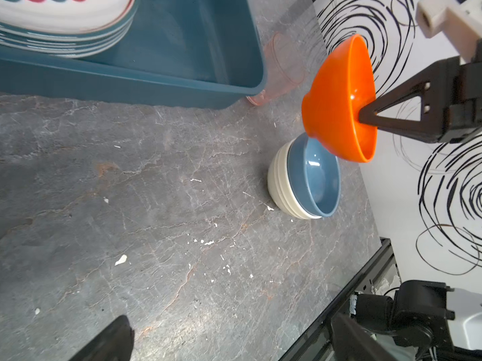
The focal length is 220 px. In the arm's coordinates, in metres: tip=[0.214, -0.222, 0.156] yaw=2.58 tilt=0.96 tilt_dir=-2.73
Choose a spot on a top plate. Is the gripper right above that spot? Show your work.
Top plate: pixel (49, 13)
Going straight down, the gripper lands at: (128, 294)
Offset right in the picture ≈ -0.094 m
Offset up in the picture ≈ 0.206 m
Picture right, in the arm's axes = (cos(yaw), sin(yaw)) = (cos(2.58), sin(2.58)) = (-0.846, 0.533)
Picture up, in the arm's axes = (-sin(yaw), cos(yaw)) = (-0.533, -0.846)
Move = offset right * picture right + offset up * picture up = -0.094 * (-0.846, 0.533) + 0.206 * (-0.533, -0.846) = (-0.030, -0.224) m
Target = tip + move = (0.214, -0.222) + (-0.030, -0.224) = (0.184, -0.446) m
Distance to move = sqrt((-0.030)^2 + (-0.224)^2) = 0.226 m
Lined up (within 0.02 m)? 0.226 >= 0.02, so no
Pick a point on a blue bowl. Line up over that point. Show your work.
Blue bowl: pixel (313, 165)
Going straight down, the gripper lands at: (128, 294)
Offset right in the picture ≈ 0.242 m
Offset up in the picture ≈ 0.168 m
Picture right, in the arm's axes = (cos(yaw), sin(yaw)) = (cos(2.58), sin(2.58)) = (-0.846, 0.533)
Picture up, in the arm's axes = (-sin(yaw), cos(yaw)) = (-0.533, -0.846)
Move = offset right * picture right + offset up * picture up = 0.242 * (-0.846, 0.533) + 0.168 * (-0.533, -0.846) = (-0.294, -0.013) m
Target = tip + move = (0.214, -0.222) + (-0.294, -0.013) = (-0.080, -0.235) m
Distance to move = sqrt((-0.294)^2 + (-0.013)^2) = 0.294 m
Lined up before the move (within 0.02 m)? 0.294 >= 0.02, so no
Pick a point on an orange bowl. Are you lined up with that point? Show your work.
Orange bowl: pixel (341, 91)
Going straight down, the gripper lands at: (128, 294)
Offset right in the picture ≈ 0.126 m
Offset up in the picture ≈ 0.170 m
Picture right, in the arm's axes = (cos(yaw), sin(yaw)) = (cos(2.58), sin(2.58)) = (-0.846, 0.533)
Picture up, in the arm's axes = (-sin(yaw), cos(yaw)) = (-0.533, -0.846)
Move = offset right * picture right + offset up * picture up = 0.126 * (-0.846, 0.533) + 0.170 * (-0.533, -0.846) = (-0.197, -0.077) m
Target = tip + move = (0.214, -0.222) + (-0.197, -0.077) = (0.017, -0.299) m
Distance to move = sqrt((-0.197)^2 + (-0.077)^2) = 0.212 m
Lined up (within 0.02 m)? 0.212 >= 0.02, so no
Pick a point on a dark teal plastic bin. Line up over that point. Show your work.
Dark teal plastic bin: pixel (186, 59)
Going straight down, the gripper lands at: (128, 294)
Offset right in the picture ≈ 0.038 m
Offset up in the picture ≈ 0.272 m
Picture right, in the arm's axes = (cos(yaw), sin(yaw)) = (cos(2.58), sin(2.58)) = (-0.846, 0.533)
Picture up, in the arm's axes = (-sin(yaw), cos(yaw)) = (-0.533, -0.846)
Move = offset right * picture right + offset up * picture up = 0.038 * (-0.846, 0.533) + 0.272 * (-0.533, -0.846) = (-0.177, -0.210) m
Target = tip + move = (0.214, -0.222) + (-0.177, -0.210) = (0.037, -0.432) m
Distance to move = sqrt((-0.177)^2 + (-0.210)^2) = 0.275 m
Lined up before the move (within 0.02 m)? 0.275 >= 0.02, so no
